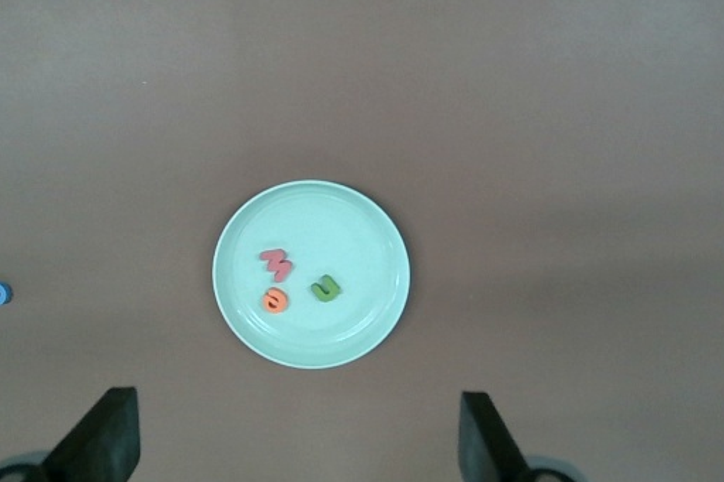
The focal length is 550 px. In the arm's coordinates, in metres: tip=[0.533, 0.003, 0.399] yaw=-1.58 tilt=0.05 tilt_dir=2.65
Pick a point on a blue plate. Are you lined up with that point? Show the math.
Blue plate: at (331, 231)
Going straight down, the gripper lands at: (334, 200)
Error right in the image ~ -0.004 m
Error up in the image ~ -0.032 m
Image right, in the arm's axes = (cos(yaw), sin(yaw)) = (cos(-1.58), sin(-1.58)) = (-0.009, -1.000)
Image up, in the arm's axes = (-sin(yaw), cos(yaw)) = (1.000, -0.009)
Move = error right * image right + error up * image up = -0.004 * (-0.009, -1.000) + (-0.032) * (1.000, -0.009) = (-0.032, 0.004) m
Goal = tip + move = (0.533, 0.003) + (-0.032, 0.004) = (0.501, 0.007) m
Distance to move = sqrt((-0.032)**2 + 0.004**2) = 0.032 m
Lined up (within 0.02 m)? 0.032 >= 0.02, so no
